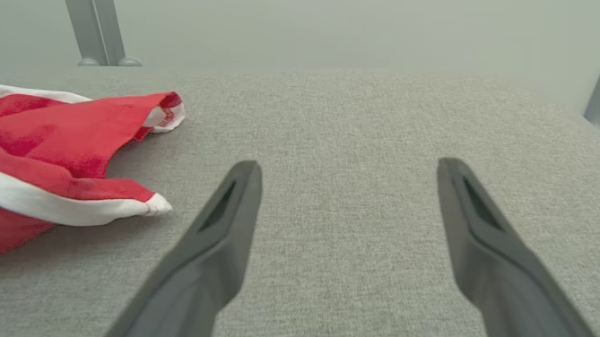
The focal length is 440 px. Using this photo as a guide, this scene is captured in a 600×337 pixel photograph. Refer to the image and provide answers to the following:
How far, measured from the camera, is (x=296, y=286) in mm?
232

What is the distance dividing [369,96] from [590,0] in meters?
0.661

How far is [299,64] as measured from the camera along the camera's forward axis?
2.657 ft

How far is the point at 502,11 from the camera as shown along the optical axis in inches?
30.59

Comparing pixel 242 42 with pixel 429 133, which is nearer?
pixel 429 133

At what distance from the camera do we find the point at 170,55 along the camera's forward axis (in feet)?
2.580

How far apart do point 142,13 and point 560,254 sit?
2.340 feet

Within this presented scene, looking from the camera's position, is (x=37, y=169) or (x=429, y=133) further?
(x=429, y=133)

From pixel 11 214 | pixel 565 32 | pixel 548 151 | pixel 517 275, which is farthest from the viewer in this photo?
pixel 565 32

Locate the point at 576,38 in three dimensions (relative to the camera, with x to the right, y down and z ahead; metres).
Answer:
(0.548, -0.256, 0.821)

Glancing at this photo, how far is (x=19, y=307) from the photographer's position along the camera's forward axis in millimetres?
219

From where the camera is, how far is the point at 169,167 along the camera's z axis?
30.4cm

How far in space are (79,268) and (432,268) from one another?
185mm

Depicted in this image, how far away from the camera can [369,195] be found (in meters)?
0.287

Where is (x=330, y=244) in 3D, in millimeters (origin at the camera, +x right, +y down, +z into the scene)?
(18, 43, 253)

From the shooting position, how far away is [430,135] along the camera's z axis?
35.0cm

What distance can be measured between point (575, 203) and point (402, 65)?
580mm

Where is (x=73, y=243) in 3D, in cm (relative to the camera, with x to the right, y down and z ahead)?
(-12.2, 4.0, 24.9)

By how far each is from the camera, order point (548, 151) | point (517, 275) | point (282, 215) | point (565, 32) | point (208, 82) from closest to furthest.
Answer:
point (517, 275) → point (282, 215) → point (548, 151) → point (208, 82) → point (565, 32)

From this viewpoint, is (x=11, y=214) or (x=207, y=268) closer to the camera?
(x=207, y=268)

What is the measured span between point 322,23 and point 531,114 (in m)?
0.462

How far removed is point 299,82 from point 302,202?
177 mm

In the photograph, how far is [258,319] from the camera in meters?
0.217
